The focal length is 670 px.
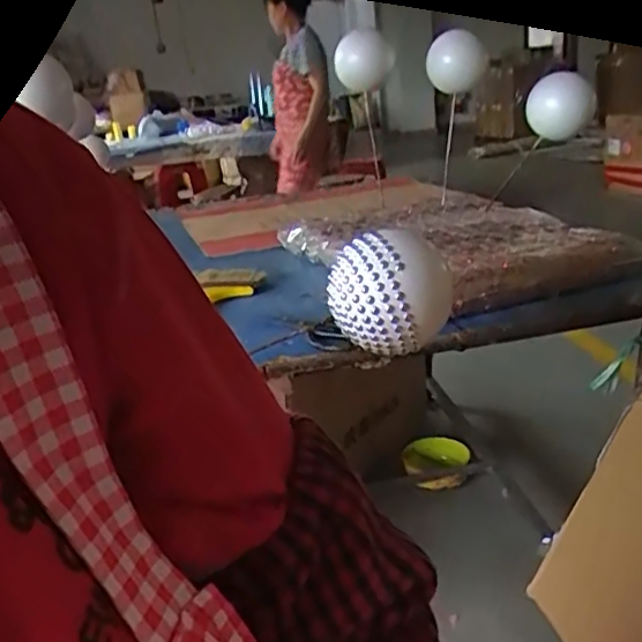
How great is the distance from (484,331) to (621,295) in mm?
219

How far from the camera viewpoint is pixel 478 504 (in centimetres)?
151.5

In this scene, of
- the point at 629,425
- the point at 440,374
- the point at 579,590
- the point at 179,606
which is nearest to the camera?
the point at 179,606

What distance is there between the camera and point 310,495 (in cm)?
24.0

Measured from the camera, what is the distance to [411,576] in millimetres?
267

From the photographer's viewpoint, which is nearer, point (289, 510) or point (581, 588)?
point (289, 510)

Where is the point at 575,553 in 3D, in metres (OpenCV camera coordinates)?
(0.352, 0.321, 0.920)

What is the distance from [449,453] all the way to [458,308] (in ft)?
3.246

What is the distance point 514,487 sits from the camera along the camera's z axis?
1.639 metres

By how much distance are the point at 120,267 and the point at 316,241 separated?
0.968 metres

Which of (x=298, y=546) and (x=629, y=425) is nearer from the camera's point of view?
(x=298, y=546)

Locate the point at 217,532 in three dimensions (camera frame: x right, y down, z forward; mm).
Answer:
(-33, 67, 211)

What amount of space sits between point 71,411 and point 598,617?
0.900m

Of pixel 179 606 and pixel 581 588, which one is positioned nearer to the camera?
pixel 179 606

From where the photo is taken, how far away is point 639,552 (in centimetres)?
83.2

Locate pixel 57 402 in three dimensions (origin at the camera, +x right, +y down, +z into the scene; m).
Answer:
(-0.067, 0.021, 0.168)

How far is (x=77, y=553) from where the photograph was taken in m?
0.159

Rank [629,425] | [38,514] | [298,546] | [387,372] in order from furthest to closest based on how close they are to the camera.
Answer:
[387,372]
[629,425]
[298,546]
[38,514]

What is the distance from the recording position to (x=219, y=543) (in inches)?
8.31

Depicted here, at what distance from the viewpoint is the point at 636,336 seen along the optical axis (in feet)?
3.238

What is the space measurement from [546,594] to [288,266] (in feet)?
2.364

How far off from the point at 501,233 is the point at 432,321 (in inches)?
19.43

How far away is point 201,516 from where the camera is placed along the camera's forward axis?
207 mm
